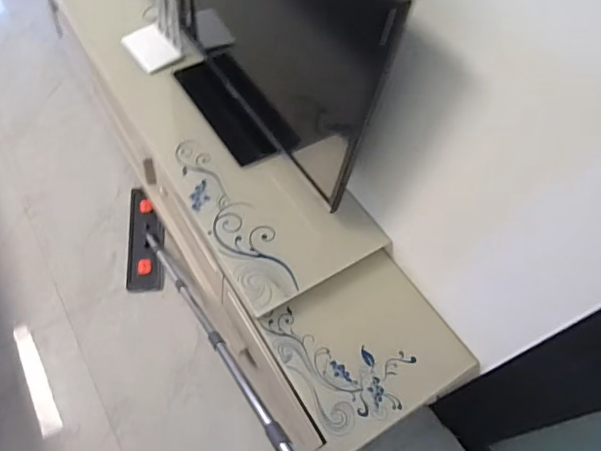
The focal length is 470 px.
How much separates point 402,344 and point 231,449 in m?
0.589

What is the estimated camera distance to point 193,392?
4.637ft

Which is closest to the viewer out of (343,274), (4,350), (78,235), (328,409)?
(328,409)

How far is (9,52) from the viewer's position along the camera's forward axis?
205.6cm

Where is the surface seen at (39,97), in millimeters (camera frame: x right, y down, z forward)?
(-1121, -551, 1869)

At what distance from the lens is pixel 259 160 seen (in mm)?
1306

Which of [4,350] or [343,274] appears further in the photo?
[4,350]

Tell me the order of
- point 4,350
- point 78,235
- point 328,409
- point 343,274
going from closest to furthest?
point 328,409, point 343,274, point 4,350, point 78,235

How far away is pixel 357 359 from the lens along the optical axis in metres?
1.147

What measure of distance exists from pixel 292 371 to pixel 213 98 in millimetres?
811

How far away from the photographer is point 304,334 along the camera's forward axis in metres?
1.163

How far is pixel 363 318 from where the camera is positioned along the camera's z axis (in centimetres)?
119.0

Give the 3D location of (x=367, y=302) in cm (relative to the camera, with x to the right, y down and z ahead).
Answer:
(15.7, 18.3, 120.9)

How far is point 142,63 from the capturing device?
1.481m

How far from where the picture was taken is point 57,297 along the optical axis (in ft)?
4.833

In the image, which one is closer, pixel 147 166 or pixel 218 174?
pixel 218 174

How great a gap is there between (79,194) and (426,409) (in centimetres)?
133.2

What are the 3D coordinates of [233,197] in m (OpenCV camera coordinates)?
(-0.183, -0.076, 1.260)

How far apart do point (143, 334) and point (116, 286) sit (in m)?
0.194

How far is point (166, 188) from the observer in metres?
1.393

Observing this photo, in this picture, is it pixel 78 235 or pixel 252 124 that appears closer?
pixel 252 124

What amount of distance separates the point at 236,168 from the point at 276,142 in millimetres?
135

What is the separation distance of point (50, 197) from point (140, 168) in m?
0.371
